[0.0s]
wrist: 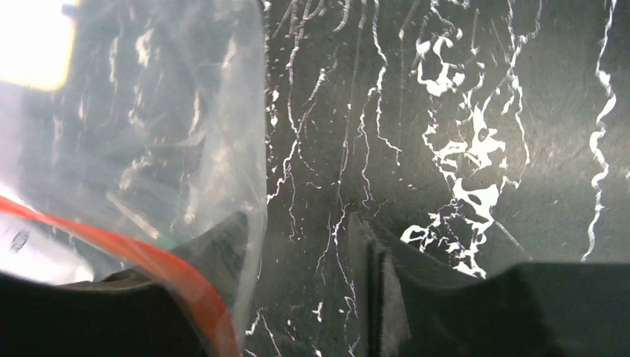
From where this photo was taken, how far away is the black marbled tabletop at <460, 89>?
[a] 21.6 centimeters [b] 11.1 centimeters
[a]
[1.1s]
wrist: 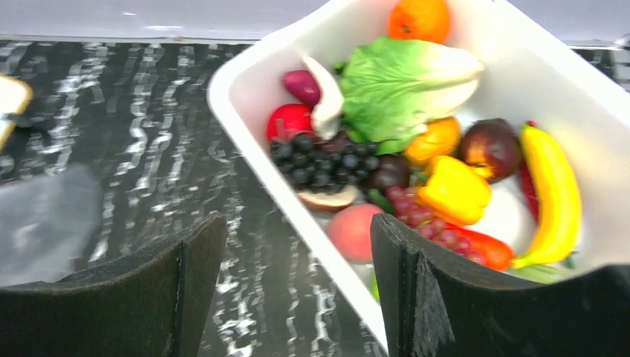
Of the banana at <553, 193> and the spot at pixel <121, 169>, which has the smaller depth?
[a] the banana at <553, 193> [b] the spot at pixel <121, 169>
[a]
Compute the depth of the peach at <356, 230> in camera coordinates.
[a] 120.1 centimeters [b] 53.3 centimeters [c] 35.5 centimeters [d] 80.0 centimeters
[c]
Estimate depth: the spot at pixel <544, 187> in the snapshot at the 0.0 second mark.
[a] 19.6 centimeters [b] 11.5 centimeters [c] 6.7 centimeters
[a]
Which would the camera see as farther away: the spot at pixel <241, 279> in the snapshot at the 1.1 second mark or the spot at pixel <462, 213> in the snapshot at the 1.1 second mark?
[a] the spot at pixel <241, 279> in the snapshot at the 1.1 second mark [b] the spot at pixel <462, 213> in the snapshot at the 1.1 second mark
[a]
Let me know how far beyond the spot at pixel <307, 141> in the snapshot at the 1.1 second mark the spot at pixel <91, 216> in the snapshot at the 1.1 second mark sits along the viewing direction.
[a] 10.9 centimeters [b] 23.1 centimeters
[a]
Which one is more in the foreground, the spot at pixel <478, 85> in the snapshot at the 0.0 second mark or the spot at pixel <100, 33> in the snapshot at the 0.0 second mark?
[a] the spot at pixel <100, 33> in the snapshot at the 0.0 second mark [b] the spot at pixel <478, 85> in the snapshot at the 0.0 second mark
[b]
